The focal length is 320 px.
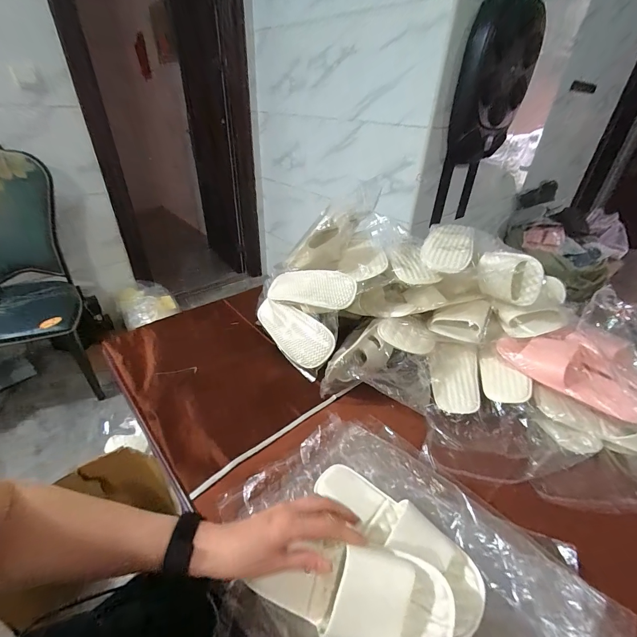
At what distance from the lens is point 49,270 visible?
165.5 centimetres

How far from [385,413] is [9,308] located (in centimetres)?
171.9

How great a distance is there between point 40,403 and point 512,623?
2.06 metres

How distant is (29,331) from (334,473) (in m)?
1.49

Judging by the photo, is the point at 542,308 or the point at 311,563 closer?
the point at 311,563

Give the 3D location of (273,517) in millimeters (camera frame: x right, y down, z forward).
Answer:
(-47, 211, 338)

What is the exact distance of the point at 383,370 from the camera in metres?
0.59

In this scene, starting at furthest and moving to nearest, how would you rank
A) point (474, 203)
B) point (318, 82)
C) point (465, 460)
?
point (474, 203), point (318, 82), point (465, 460)

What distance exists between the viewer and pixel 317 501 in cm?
36.7

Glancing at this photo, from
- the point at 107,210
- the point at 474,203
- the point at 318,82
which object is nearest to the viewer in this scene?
the point at 318,82

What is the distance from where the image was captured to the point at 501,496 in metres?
0.49

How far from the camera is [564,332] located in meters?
0.61

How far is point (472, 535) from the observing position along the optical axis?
1.343 feet

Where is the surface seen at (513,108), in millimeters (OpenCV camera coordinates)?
(883, -953, 1449)

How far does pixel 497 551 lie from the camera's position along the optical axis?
39.1 centimetres

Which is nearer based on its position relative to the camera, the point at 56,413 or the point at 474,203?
the point at 56,413

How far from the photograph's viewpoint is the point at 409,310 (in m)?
0.69

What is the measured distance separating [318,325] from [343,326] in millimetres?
171

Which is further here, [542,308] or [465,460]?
[542,308]

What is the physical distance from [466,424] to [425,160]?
4.098 ft

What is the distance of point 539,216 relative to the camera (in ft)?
6.95

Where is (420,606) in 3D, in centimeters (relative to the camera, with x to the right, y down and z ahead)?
(10.5, 29.7, 32.9)

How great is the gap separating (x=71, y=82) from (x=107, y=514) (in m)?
2.13
